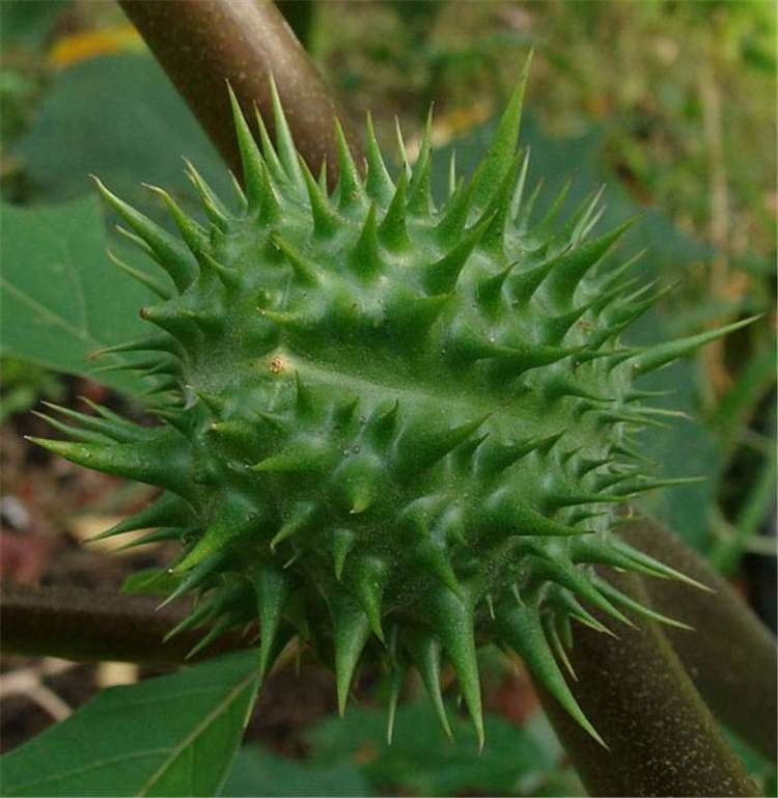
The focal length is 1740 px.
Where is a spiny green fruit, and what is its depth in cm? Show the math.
Location: (386, 415)
Endpoints: (101, 187), (624, 617)
Size in the image = √((624 - 101)² + (617 - 187)²) = 677 px
Actual size ≈ 5.6 cm
Distance = focal length · actual size / size in the image = 1740 · 5.6 / 677 = 14.4 cm
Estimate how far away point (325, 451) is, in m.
0.139
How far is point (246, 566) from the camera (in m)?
0.145
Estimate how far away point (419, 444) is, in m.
0.140
